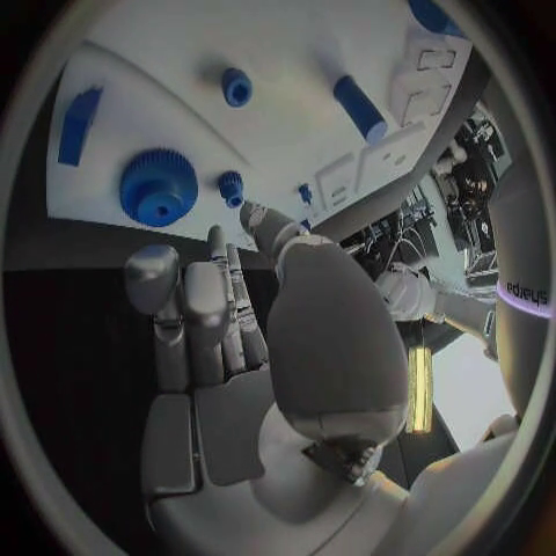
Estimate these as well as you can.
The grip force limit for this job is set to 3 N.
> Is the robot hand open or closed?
Mostly open
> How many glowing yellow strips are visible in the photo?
There is one glowing yellow strip.
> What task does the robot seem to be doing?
It seems to be handling blue parts on a white board.
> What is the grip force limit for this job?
The grip force limit is 3 N.
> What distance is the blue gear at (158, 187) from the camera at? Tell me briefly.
Its depth is about 78 mm.
